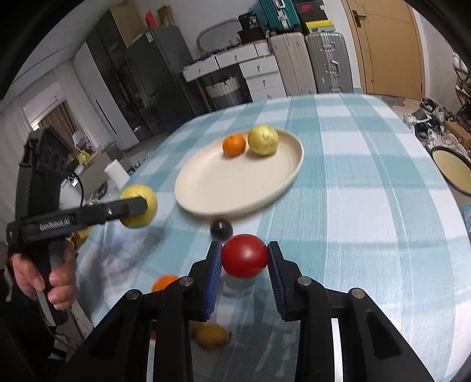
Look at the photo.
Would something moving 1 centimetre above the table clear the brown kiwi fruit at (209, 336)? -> no
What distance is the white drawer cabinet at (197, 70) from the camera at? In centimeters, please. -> 138.8
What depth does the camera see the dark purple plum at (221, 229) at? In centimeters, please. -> 18.5
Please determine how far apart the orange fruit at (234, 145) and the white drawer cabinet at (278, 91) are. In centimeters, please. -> 152.4
